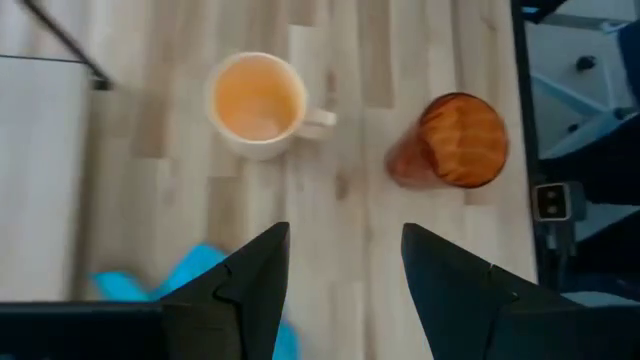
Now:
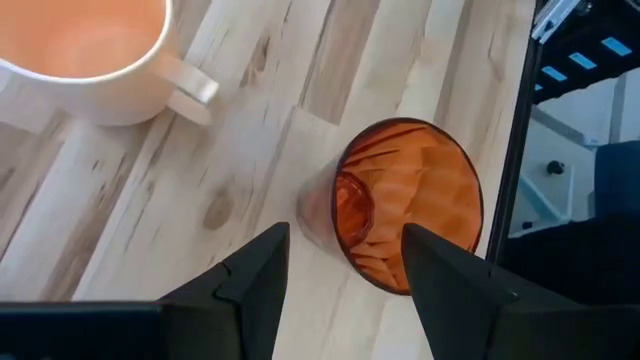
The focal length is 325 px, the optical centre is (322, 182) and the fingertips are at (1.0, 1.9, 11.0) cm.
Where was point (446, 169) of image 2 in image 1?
[476, 115]
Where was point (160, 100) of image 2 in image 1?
[297, 134]
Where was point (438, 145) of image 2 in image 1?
[466, 102]
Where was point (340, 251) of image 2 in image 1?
[434, 178]
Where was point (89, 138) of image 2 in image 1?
[259, 170]
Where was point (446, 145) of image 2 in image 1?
[471, 101]
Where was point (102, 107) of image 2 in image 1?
[269, 149]
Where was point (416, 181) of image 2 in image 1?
[458, 128]
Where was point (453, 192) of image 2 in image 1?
[485, 127]
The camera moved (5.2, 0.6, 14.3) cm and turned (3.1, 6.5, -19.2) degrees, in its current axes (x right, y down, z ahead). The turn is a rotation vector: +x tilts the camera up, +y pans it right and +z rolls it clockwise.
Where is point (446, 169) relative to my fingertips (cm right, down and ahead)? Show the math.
Same point in image 1: (476, 115)
Lens distortion: small, but the shift is too small to rely on once the turn is undone
Depth ≈ 18.9 cm
Right of the camera = (x - centre x) × depth / focal length = (446 - 322) × 18.9 / 325 = 7.2 cm
Down from the camera = (y - centre y) × depth / focal length = (169 - 182) × 18.9 / 325 = -0.8 cm
From the fingertips = (right, down, depth) - fingertips = (7.2, -0.8, 18.9) - (1.0, 1.9, 11.0) = (6.2, -2.7, 7.9) cm
Is that point where the fingertips would close? no
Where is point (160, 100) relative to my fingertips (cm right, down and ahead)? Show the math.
Same point in image 1: (297, 134)
Lens distortion: small
Corrected for the turn = (297, 134) rotated by (-3.1, -6.5, 19.2) degrees = (275, 139)
Disparity in x = 275 - 160 = 115 px
Pixels from centre = 275 - 322 = -47 px
Depth = (focal length × move right - pixels from centre × move ahead) / disparity = (325 × 5.2 - (-47) × 14.3) / 115 = (1690 - (-672.1)) / 115 = 2362.1 / 115 = 20.5 cm
Right of the camera ≈ -10.3 cm
Down from the camera ≈ -5.3 cm
From the fingertips = (right, down, depth) - fingertips = (-10.3, -5.3, 20.5) - (1.0, 1.9, 11.0) = (-11.3, -7.2, 9.5) cm
Is that point where the fingertips would close? no
